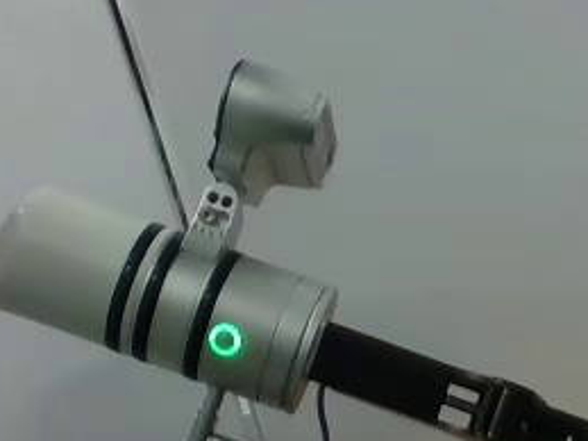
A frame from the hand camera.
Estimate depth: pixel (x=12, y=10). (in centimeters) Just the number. 76.0
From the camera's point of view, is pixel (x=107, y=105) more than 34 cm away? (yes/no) Yes
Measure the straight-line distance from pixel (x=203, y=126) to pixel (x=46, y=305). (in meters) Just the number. 0.230
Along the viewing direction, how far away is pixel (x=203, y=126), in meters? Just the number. 0.760
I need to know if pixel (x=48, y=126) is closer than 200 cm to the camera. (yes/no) Yes
